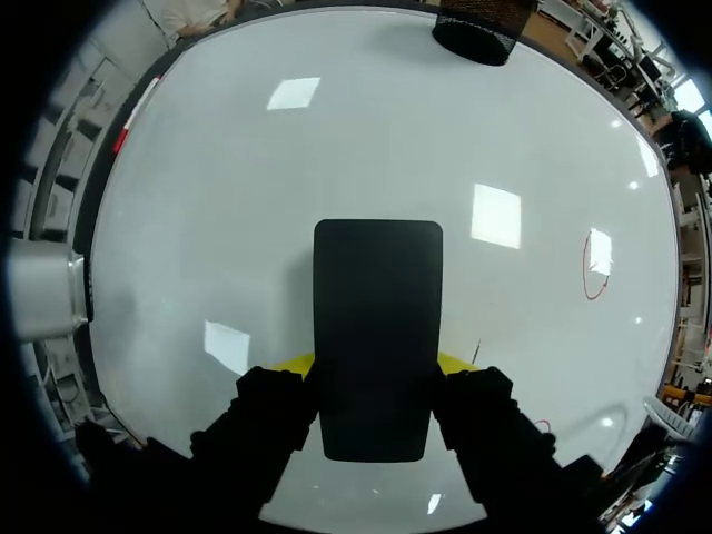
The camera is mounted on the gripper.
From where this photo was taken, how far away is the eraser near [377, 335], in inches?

3.6 inches.

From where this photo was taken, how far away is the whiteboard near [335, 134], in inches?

6.4 inches.

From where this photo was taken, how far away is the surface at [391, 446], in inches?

3.8 inches.

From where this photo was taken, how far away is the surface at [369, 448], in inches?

3.8 inches.

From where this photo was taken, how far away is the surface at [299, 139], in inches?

6.4 inches.

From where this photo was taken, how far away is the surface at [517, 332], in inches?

5.9 inches.

